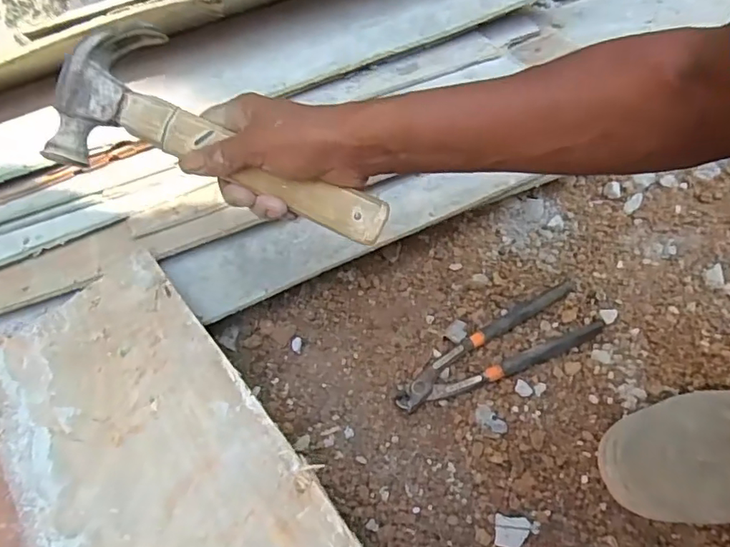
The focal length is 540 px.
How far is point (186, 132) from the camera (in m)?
0.385
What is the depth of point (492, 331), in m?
0.530
